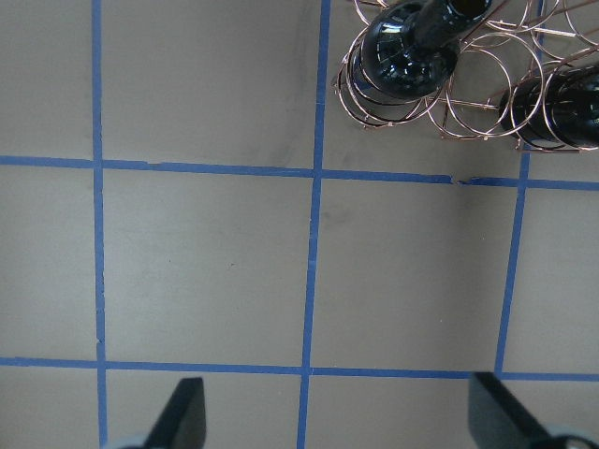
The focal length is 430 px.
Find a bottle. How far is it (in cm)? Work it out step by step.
Location: (406, 58)
Opposite edges: (375, 17), (455, 63)
Size in pixels = √((455 - 375)² + (63 - 17)²) = 92 px
Real size ≈ 6.6 cm
Distance = focal length × real size / size in pixels = 430 × 6.6 / 92 = 30.8 cm
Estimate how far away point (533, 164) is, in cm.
49.4
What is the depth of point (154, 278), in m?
0.501
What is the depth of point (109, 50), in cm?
46.0
